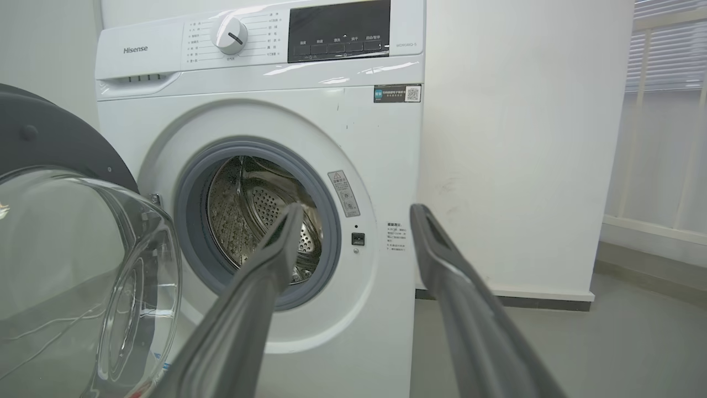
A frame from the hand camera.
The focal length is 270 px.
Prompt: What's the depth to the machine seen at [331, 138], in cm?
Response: Approx. 41.8 centimeters.

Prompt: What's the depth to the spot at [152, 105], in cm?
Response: Approx. 47.1 centimeters.

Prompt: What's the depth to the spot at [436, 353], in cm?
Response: Approx. 82.6 centimeters.

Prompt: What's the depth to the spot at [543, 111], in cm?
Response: Approx. 86.8 centimeters.

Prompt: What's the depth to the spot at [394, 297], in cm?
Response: Approx. 46.0 centimeters.

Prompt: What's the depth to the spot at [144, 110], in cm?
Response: Approx. 47.6 centimeters.

